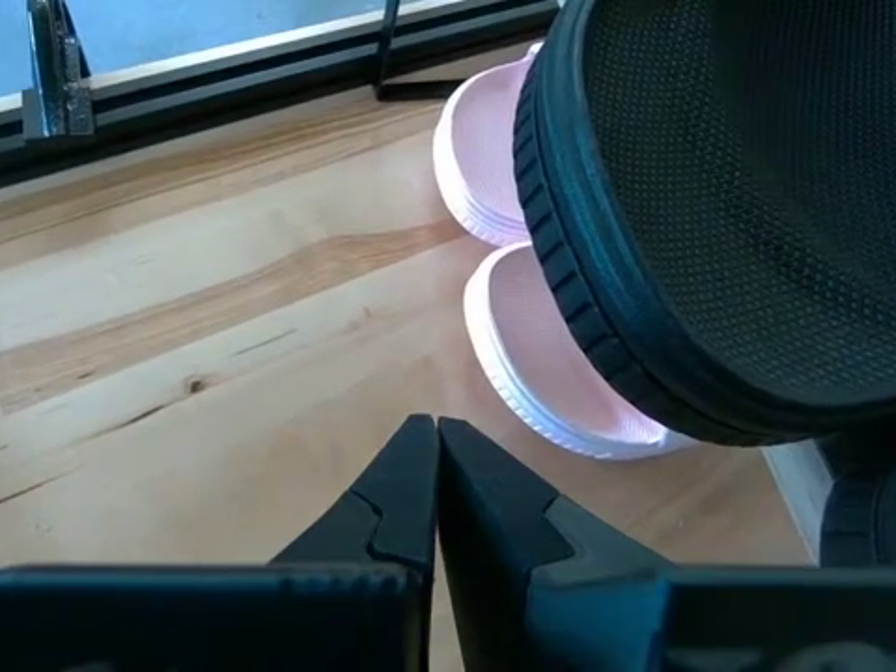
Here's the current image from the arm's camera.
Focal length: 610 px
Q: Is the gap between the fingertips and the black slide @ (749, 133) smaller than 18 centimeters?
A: yes
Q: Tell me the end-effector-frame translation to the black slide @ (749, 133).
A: right 5.2 centimeters, up 5.4 centimeters, forward 1.4 centimeters
